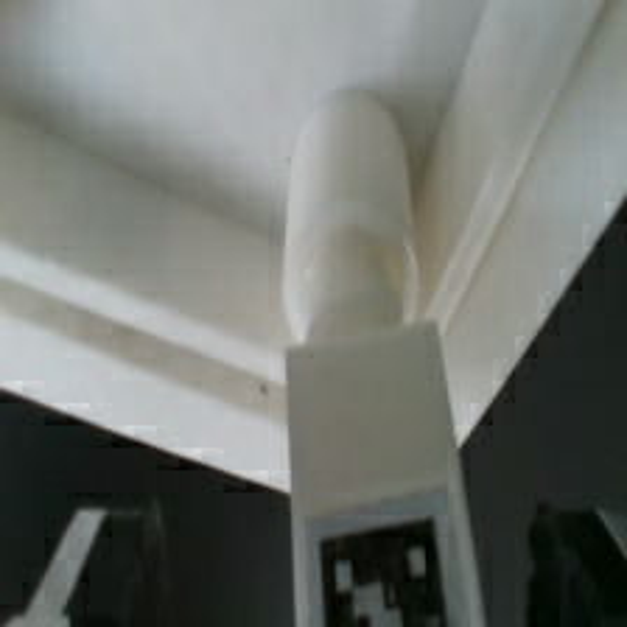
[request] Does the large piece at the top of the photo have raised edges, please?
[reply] Yes, it has raised edges that meet at a corner.
[request] How long would a straight line from the leg at x=373, y=421 to the point at x=421, y=228 be (centimetres)? Just the number.
[reply] 4.8
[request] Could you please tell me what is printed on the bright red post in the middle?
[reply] The post in the middle is actually white rather than red, and it carries a black-and-white square pattern.
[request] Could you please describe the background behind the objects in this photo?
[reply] The background is a plain, dark grey or nearly black area.
